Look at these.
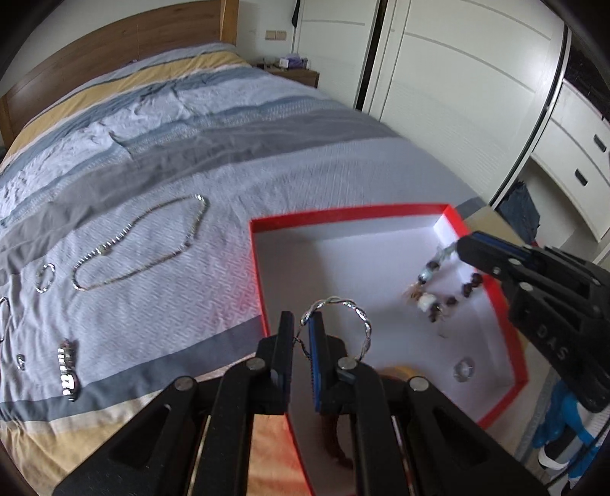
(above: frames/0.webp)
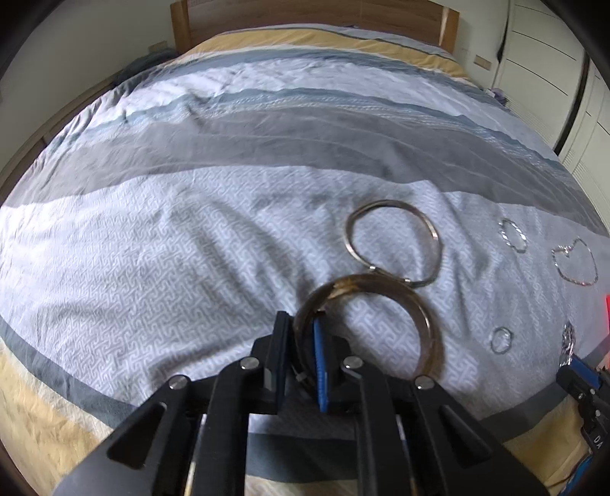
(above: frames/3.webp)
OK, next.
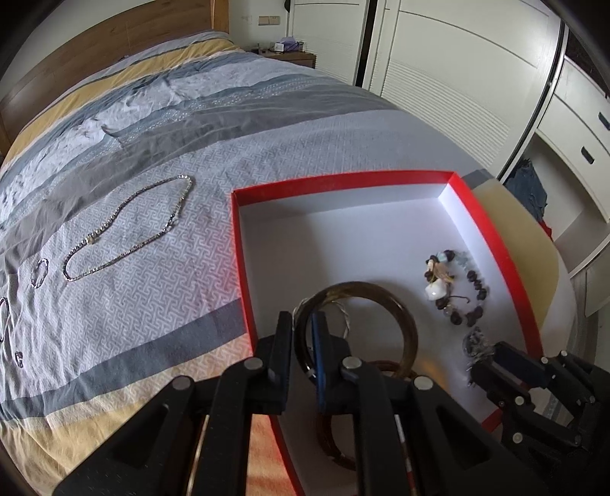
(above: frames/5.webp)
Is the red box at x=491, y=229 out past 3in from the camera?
yes
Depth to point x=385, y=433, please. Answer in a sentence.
I'd estimate 1.7in.
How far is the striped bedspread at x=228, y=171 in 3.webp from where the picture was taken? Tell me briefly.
Depth: 6.9in.
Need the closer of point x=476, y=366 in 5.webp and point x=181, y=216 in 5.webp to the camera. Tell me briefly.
Point x=476, y=366 in 5.webp, it seems.
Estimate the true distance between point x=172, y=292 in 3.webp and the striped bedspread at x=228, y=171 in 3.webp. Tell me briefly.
approx 4.2in
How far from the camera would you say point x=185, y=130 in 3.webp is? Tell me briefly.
9.2in.
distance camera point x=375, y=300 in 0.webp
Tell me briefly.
Looks like 7.3in.
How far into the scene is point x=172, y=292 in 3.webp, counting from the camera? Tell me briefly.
Approximately 4.6in.
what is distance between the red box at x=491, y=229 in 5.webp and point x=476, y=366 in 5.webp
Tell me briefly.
Roughly 4.6in.
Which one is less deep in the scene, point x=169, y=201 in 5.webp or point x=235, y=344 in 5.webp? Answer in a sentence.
The nearer one is point x=235, y=344 in 5.webp.
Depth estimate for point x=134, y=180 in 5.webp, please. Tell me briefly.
Depth: 8.1in.
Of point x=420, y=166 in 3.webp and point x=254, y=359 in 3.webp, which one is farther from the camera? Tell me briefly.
Point x=420, y=166 in 3.webp, by depth.
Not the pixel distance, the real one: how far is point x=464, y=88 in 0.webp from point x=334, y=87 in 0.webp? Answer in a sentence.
I'd say 34.4in.
